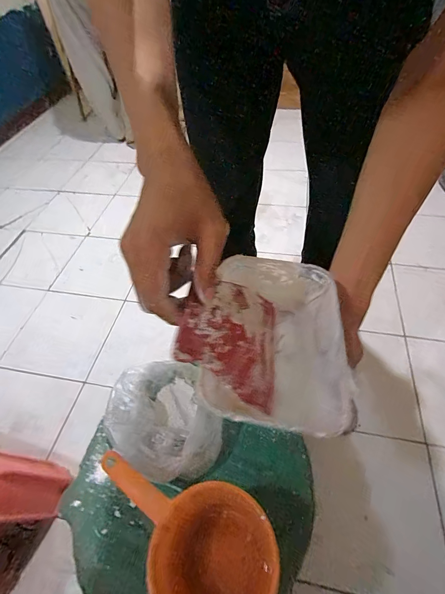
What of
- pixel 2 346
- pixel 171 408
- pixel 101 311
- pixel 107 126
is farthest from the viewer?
pixel 107 126

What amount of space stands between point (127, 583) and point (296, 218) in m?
1.12

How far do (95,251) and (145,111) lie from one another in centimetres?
97.6

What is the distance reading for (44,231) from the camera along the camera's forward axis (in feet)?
4.07

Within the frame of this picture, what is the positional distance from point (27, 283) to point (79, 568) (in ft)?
3.01

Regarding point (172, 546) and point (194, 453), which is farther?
point (194, 453)

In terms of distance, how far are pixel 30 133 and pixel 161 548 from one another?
2.22 m

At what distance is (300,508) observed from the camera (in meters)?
0.44

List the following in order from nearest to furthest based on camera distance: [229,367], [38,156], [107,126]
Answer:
[229,367]
[107,126]
[38,156]

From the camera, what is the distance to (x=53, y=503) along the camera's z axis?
63.4 cm

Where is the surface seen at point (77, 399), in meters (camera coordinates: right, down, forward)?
(-0.388, 0.274, 0.807)

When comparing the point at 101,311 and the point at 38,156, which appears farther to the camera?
the point at 38,156

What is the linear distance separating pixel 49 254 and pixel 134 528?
102.0 cm

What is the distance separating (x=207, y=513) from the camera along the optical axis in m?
0.36

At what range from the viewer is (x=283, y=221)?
1.20 meters

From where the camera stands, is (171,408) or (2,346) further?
(2,346)

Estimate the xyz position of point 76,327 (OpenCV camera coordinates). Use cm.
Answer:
(-46.6, 9.6, 96.8)

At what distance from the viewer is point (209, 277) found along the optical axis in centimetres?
24.4

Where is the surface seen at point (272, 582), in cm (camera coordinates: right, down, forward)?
(5.0, 28.7, 30.5)

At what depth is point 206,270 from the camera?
0.794 ft

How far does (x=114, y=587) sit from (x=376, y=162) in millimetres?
603

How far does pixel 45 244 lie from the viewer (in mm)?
1177

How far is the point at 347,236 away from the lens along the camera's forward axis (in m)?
0.34
